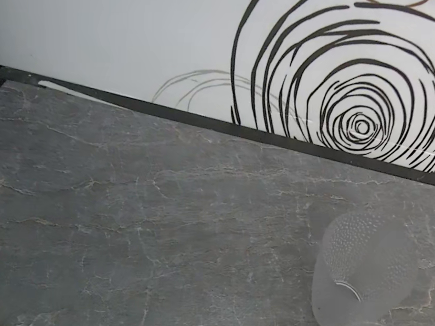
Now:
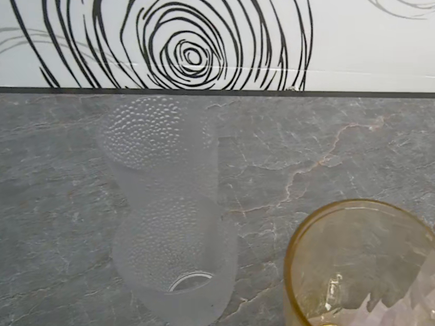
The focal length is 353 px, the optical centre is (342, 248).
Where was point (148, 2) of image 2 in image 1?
[345, 77]
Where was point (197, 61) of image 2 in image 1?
[364, 131]
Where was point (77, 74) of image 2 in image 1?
[259, 118]
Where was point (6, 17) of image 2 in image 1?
[222, 62]
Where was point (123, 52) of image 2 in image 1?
[304, 110]
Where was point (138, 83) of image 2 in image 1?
[306, 137]
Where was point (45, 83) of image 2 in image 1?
[230, 119]
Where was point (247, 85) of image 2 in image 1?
[398, 160]
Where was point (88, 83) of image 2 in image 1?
[264, 127]
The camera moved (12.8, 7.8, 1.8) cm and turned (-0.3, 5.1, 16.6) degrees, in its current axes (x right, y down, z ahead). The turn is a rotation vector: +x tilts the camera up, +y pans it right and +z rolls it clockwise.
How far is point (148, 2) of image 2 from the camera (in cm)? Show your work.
In image 1: (345, 77)
Lens distortion: small, but non-square pixels can throw off triangulation
Estimated depth ≈ 39.0 cm
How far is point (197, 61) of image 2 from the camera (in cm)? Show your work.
In image 1: (364, 131)
Lens distortion: small, but non-square pixels can throw off triangulation
Estimated depth ≈ 44.5 cm
